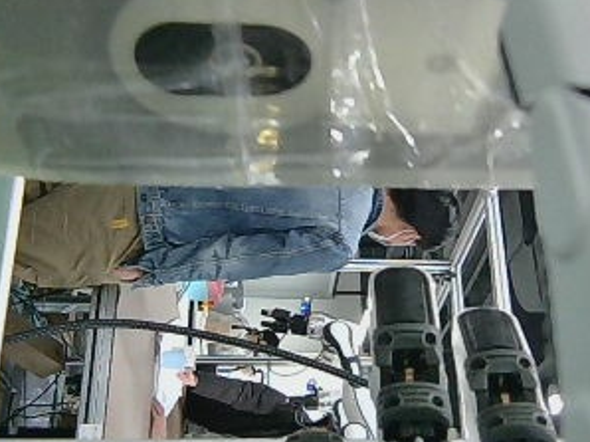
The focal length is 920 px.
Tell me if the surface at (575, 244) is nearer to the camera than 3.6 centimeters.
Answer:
nope
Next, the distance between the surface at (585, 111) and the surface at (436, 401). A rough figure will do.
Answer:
14 centimeters
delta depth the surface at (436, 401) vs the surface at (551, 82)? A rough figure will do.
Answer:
13 centimeters
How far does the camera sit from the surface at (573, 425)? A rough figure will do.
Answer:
8 centimeters
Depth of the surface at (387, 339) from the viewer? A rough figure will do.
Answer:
24 centimeters
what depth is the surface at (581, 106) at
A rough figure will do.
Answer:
8 centimeters
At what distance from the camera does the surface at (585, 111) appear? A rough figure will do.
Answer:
8 centimeters
